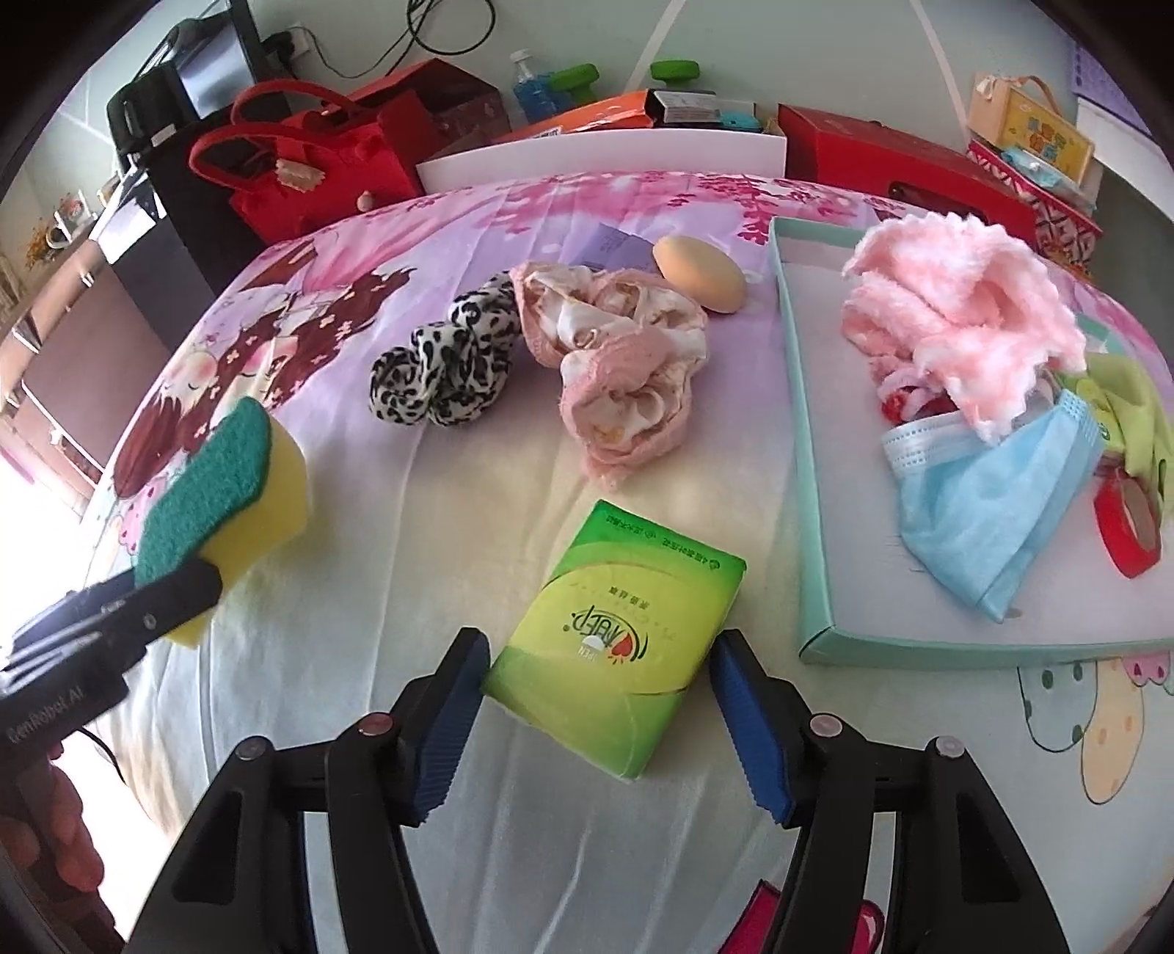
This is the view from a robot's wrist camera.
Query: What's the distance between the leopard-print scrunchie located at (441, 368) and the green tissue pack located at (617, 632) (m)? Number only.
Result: 0.107
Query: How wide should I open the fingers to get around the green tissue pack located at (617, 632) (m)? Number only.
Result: 0.044
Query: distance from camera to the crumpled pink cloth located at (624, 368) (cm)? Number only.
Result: 14.1
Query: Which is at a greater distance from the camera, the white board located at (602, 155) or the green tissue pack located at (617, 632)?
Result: white board
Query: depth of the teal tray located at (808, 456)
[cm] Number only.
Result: 11.9
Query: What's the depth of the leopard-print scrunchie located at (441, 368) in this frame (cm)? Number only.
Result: 14.5
